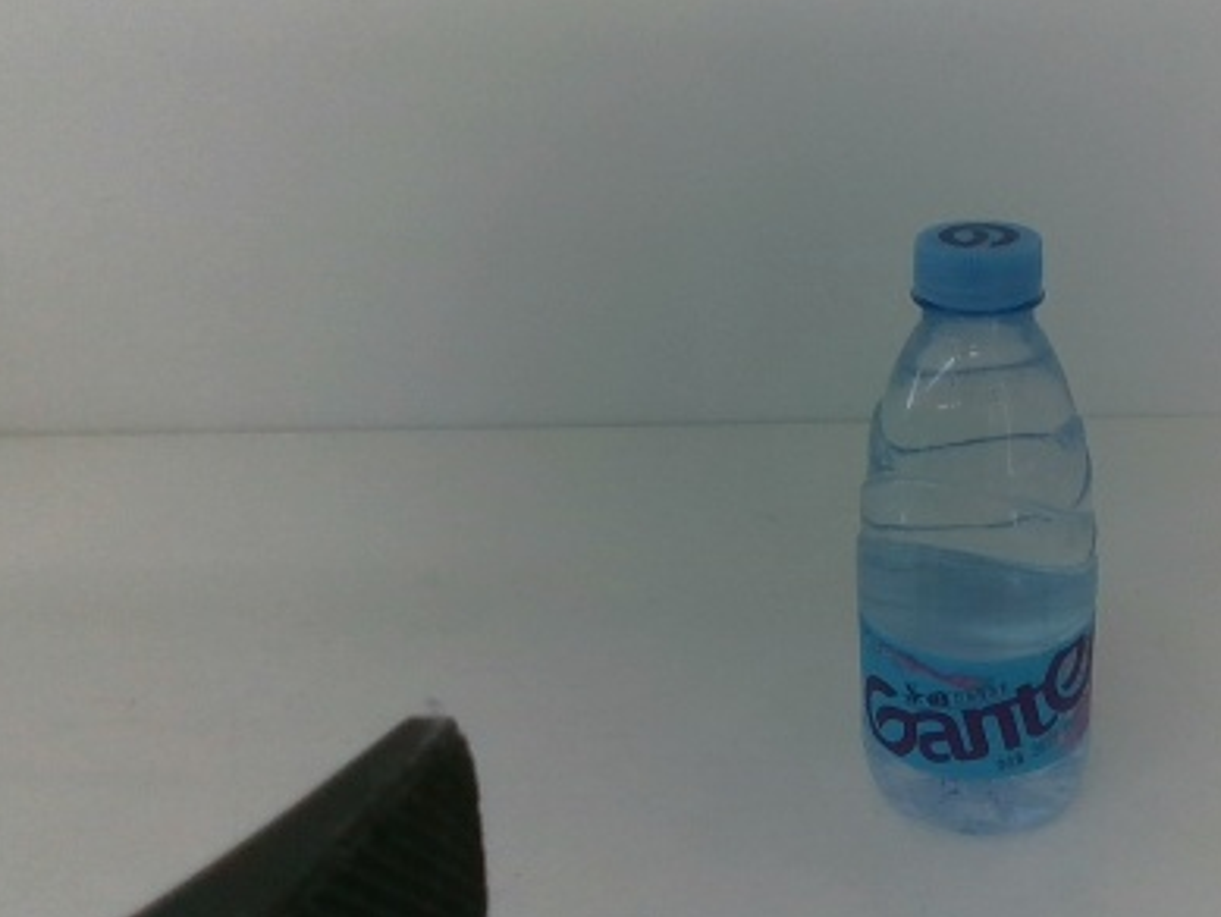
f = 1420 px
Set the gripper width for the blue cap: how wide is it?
approximately 30 mm
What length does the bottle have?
approximately 163 mm
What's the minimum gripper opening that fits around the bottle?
approximately 61 mm
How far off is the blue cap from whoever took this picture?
approximately 337 mm
